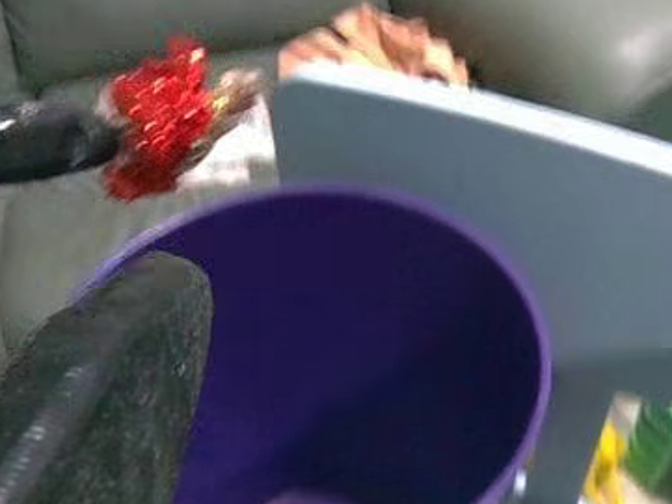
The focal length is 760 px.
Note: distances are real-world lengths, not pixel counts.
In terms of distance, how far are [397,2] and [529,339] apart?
762mm

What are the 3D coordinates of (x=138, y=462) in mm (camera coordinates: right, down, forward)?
(-19, 21, 76)

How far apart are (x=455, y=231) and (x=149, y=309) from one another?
411 mm

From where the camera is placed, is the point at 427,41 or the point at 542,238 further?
the point at 427,41

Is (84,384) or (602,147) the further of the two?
(602,147)

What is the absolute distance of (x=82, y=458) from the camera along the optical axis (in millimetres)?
64

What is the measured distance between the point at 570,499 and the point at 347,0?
726 millimetres

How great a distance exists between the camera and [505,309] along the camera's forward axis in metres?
0.452

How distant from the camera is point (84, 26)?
98.9 centimetres

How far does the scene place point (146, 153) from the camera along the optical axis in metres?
0.310

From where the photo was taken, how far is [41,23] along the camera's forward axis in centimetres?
98.8

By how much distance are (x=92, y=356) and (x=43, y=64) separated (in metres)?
1.031

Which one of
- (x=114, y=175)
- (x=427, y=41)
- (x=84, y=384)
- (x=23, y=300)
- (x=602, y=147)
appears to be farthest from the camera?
(x=427, y=41)

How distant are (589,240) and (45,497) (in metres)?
0.469

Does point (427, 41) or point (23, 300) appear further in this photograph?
point (427, 41)

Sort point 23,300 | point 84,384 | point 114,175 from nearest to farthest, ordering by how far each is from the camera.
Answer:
1. point 84,384
2. point 114,175
3. point 23,300

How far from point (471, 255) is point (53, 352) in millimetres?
420

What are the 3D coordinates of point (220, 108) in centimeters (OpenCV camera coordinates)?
(-4.9, -6.2, 32.9)

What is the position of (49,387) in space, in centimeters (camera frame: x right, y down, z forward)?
(-2.4, 1.2, 6.6)

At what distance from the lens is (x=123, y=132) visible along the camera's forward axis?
31.1cm

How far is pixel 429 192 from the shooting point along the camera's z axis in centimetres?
53.6

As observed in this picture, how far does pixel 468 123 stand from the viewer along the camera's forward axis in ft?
1.618

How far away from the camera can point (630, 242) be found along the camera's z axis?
0.473 meters
